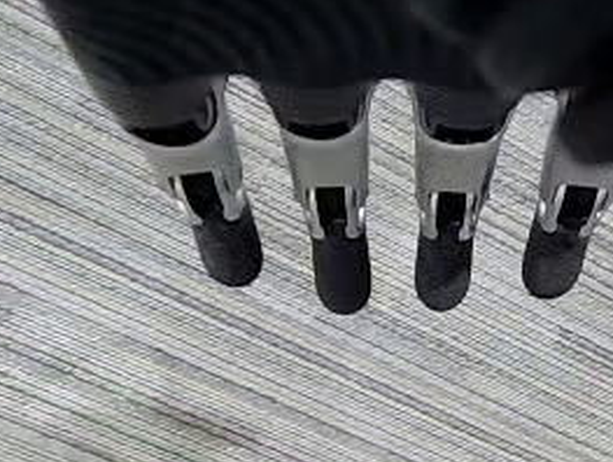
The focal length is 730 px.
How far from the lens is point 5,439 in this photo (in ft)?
1.765

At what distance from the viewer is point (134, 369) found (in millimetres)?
565

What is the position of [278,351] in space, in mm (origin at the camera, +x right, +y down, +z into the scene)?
(-23, 95, 583)

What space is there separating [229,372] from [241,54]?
49.6 centimetres

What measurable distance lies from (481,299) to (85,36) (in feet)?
1.814

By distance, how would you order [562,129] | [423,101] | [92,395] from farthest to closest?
1. [92,395]
2. [423,101]
3. [562,129]

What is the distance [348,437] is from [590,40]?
1.745 ft

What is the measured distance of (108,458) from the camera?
54.0cm

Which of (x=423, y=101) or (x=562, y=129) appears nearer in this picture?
(x=562, y=129)

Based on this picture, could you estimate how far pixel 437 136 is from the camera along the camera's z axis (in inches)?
5.87

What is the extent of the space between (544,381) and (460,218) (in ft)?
1.537

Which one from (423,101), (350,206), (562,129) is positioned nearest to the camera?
(562,129)

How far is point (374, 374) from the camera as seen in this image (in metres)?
0.585

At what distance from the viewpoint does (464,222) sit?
0.591 feet

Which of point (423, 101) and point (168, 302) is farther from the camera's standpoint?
point (168, 302)

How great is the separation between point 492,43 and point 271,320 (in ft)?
1.738

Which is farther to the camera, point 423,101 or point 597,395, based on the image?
point 597,395

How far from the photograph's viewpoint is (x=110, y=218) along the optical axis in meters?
0.603

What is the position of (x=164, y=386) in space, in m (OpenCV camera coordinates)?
(-0.109, 0.119, 0.563)

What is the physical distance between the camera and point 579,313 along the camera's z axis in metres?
0.622

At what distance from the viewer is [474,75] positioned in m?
0.093

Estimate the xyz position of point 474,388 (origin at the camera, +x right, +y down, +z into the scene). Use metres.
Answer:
(0.140, 0.130, 0.590)

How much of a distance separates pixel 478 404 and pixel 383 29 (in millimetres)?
540
